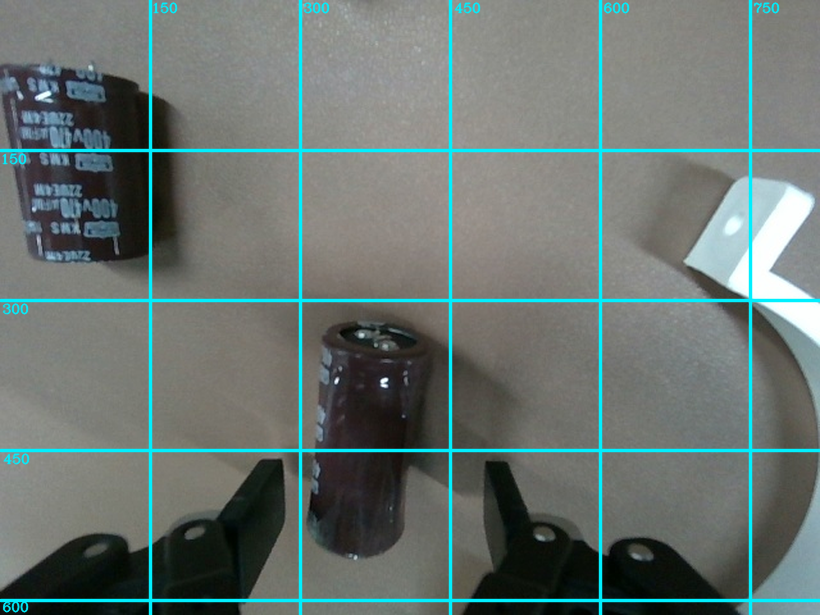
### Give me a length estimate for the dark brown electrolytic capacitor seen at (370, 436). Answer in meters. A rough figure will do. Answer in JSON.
{"answer_m": 0.07}

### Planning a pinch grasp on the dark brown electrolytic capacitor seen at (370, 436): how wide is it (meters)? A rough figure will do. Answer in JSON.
{"answer_m": 0.03}

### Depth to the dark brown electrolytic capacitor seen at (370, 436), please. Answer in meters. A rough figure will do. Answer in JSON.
{"answer_m": 0.13}

